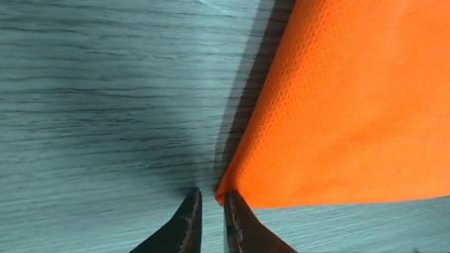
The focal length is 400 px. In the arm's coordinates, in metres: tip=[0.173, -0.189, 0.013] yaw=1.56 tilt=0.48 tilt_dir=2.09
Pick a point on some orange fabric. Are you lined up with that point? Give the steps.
Orange fabric: at (402, 93)
Going straight down, the gripper lands at: (213, 192)
Offset right in the picture ≈ 0.083 m
Offset up in the picture ≈ 0.027 m
Picture right, in the arm's axes = (cos(yaw), sin(yaw)) = (cos(1.56), sin(1.56)) = (0.011, 1.000)
Picture up, in the arm's axes = (-sin(yaw), cos(yaw)) = (-1.000, 0.011)
Move = offset right × picture right + offset up × picture up = 0.083 × (0.011, 1.000) + 0.027 × (-1.000, 0.011) = (-0.026, 0.083) m
Target = tip + move = (0.173, -0.189) + (-0.026, 0.083) = (0.147, -0.106) m
Length of the move = √((-0.026)² + 0.083²) = 0.087 m
Lined up (within 0.02 m)? 0.087 ≥ 0.02, so no
